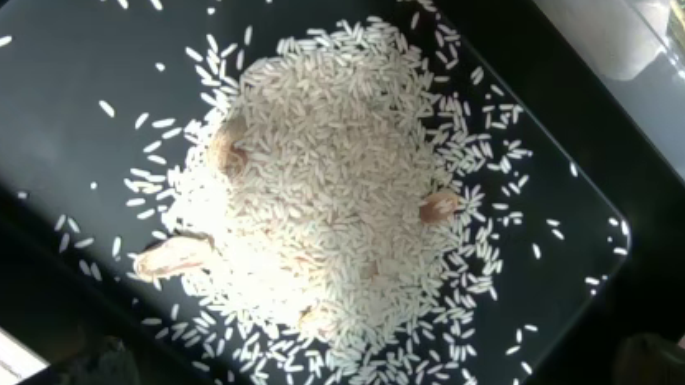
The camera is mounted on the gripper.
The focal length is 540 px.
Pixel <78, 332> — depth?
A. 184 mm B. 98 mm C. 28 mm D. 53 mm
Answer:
A
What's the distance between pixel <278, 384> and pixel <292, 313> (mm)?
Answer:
29 mm
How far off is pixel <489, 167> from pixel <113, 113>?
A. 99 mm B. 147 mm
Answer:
B
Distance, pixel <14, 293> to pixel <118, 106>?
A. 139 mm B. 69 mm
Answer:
B
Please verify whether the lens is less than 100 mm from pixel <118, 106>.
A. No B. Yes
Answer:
A
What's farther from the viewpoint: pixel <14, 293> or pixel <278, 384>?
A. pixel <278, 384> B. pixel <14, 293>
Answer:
A
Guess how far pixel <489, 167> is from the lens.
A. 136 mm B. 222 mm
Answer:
B
